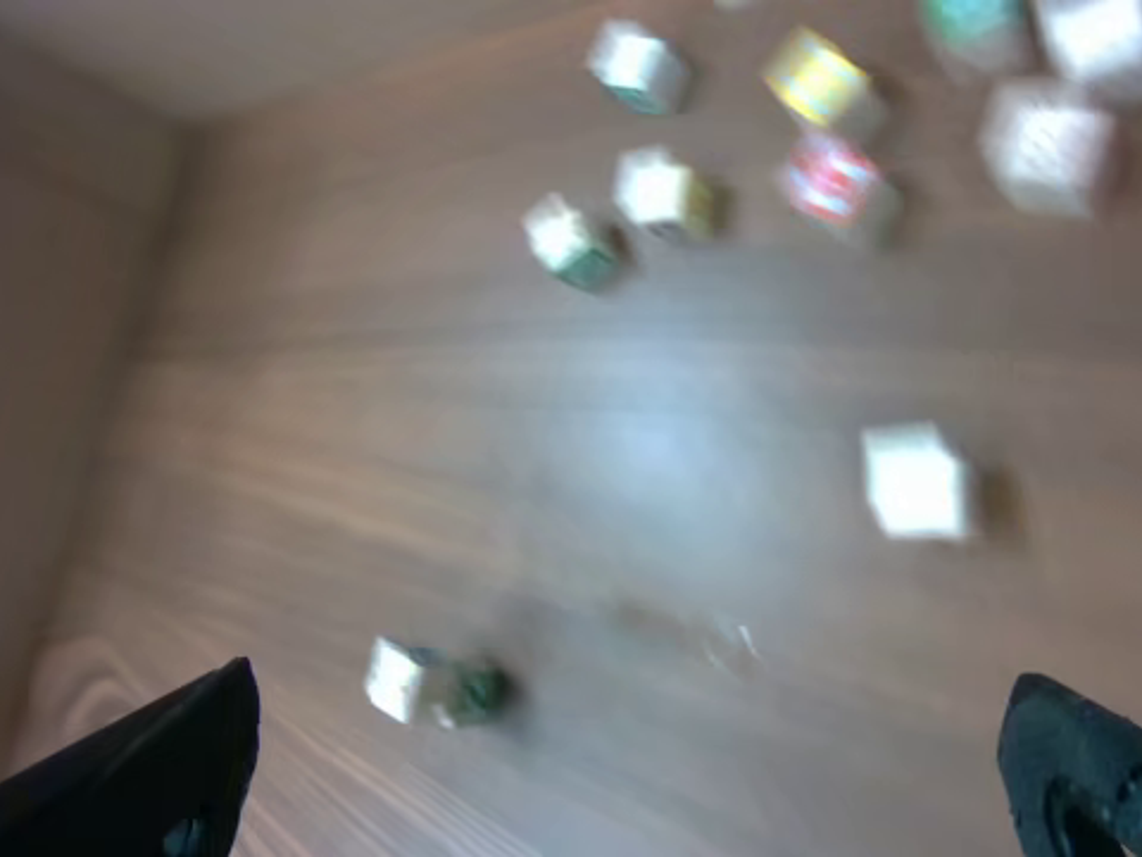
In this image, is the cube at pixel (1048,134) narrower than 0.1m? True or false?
True
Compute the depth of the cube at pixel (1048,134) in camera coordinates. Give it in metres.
0.296m
